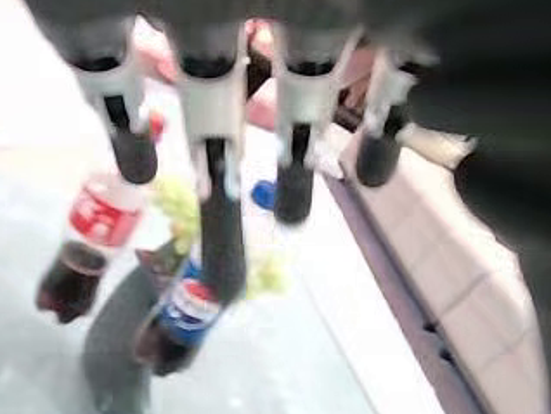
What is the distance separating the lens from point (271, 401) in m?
0.590

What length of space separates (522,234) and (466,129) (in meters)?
0.012

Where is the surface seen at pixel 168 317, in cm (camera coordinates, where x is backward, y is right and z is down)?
(-49.2, -9.9, 10.2)

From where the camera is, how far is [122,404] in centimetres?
46.5

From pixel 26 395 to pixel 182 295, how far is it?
0.152 meters

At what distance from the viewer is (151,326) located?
0.517 metres

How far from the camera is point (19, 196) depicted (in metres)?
0.603

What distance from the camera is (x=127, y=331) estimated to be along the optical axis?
539 millimetres

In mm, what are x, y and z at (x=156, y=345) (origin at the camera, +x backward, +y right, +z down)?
(-506, -114, 133)

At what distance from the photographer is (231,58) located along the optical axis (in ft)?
0.345

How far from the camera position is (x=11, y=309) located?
1.552ft

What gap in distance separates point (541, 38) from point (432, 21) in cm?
1.0

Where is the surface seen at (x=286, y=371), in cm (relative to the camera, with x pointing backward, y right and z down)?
(-65.3, 1.4, 20.4)

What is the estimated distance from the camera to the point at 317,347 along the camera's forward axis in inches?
29.37

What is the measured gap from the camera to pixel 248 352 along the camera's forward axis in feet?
2.092
